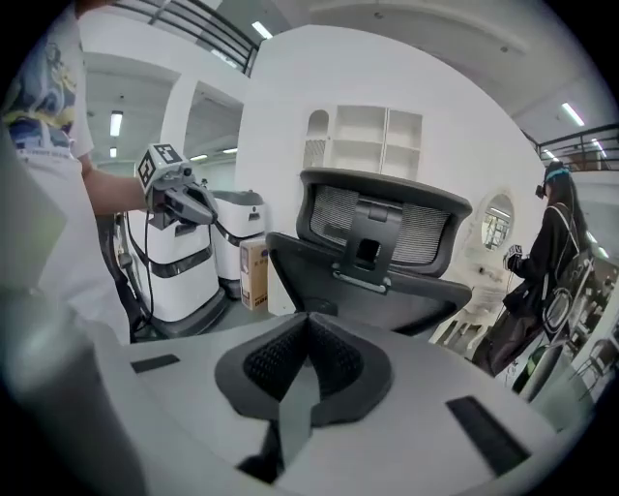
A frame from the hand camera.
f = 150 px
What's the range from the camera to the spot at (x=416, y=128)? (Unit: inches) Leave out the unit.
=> 34.0
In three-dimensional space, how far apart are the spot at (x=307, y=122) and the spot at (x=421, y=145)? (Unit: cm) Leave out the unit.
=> 91.9
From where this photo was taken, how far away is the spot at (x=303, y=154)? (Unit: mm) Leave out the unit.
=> 1098
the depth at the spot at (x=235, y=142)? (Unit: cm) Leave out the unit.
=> 316.8
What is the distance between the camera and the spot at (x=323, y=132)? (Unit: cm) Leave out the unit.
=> 102.5
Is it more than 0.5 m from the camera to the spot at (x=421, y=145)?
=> Yep
